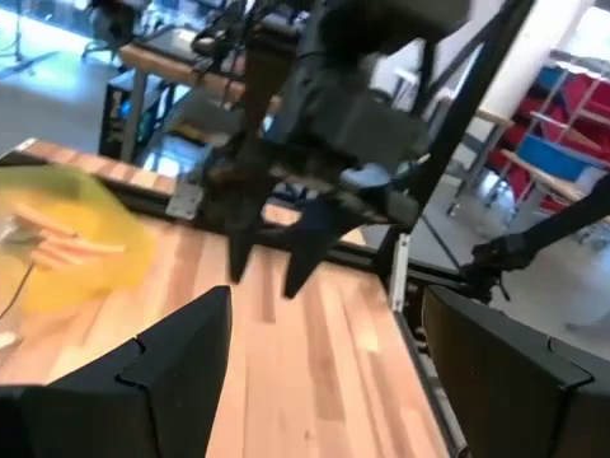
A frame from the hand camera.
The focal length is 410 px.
Which one's further back, the surface at (545, 168) or the surface at (234, 322)?
surface at (545, 168)
By what amount is the surface at (581, 269) deeper than the surface at (211, 28)? Answer in metres. Number only.
2.34
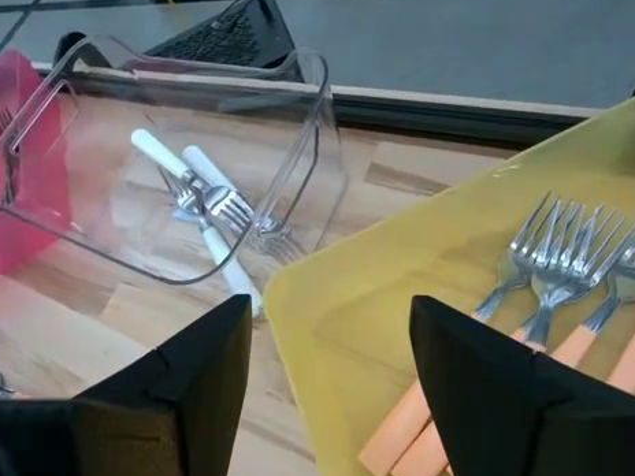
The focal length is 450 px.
Which one's further back, the surface at (408, 32) or the surface at (465, 234)?
surface at (408, 32)
By what amount is the surface at (560, 74) deeper than the surface at (244, 457)? Answer in metres. Number only.
1.05
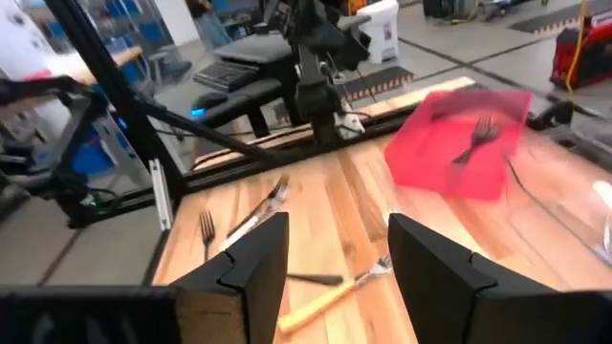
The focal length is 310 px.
Which one's further back, the surface at (192, 61) or the surface at (224, 163)?
surface at (192, 61)
By what amount is the surface at (243, 209) deeper than the surface at (558, 160)? Answer in metres. Number only.
0.13
